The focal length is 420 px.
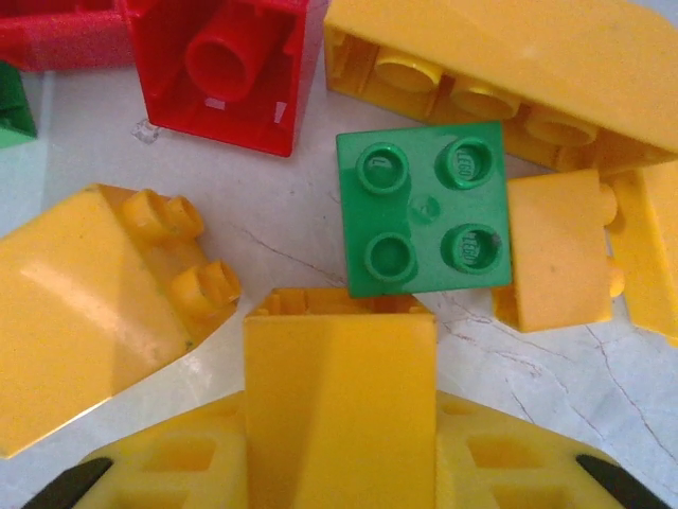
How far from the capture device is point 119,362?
0.221 feet

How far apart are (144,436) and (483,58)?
83 mm

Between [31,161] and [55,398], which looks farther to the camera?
[31,161]

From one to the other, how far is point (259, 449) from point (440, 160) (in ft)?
0.194

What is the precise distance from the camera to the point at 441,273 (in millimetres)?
79

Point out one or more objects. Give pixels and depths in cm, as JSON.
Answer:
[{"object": "green four-stud brick", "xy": [427, 209], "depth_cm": 7.8}, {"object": "sloped yellow brick", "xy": [95, 319], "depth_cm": 6.7}, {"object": "red hollow brick", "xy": [229, 69], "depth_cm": 8.1}, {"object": "long yellow brick", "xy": [498, 65], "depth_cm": 6.5}]

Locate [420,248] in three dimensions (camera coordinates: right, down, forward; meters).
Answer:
(0.016, -0.001, 0.079)

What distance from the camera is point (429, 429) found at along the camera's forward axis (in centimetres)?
6.8

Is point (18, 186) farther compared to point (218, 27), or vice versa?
point (18, 186)

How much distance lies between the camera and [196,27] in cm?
8.8

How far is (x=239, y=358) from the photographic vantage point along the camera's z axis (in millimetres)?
100

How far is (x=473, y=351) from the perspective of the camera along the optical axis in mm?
100

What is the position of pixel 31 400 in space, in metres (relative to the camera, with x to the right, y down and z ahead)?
(-0.050, 0.024, 0.068)

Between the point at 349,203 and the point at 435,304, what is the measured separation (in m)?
0.037

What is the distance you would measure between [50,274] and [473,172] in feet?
0.245

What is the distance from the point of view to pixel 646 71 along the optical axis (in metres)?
0.065

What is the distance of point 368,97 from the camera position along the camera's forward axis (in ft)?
0.308
